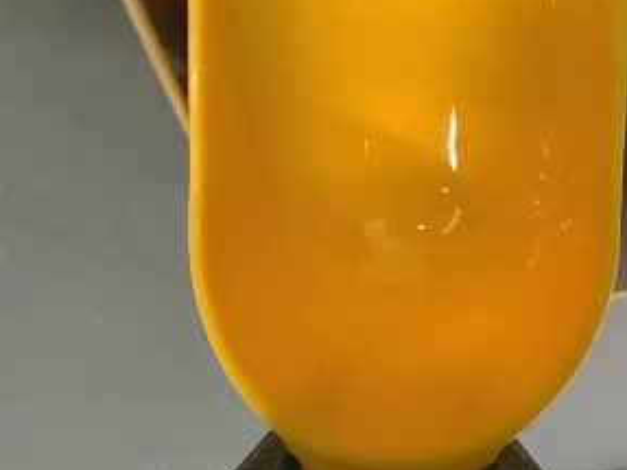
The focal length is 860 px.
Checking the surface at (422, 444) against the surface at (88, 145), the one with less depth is the surface at (422, 444).
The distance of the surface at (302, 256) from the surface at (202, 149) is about 2 cm.
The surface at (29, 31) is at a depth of 17 cm.
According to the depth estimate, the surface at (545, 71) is 11 cm from the camera.
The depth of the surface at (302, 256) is 11 cm.
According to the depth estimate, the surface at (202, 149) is 11 cm from the camera.
